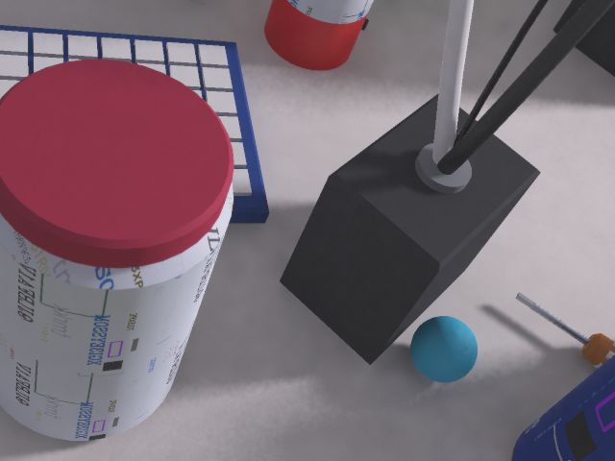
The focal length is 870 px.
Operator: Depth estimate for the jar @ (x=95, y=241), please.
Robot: 10.2 inches.
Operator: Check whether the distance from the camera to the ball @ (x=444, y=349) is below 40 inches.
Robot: Yes.
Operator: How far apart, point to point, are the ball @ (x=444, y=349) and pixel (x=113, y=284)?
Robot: 7.9 inches.
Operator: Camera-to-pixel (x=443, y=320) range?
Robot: 17.0 inches.
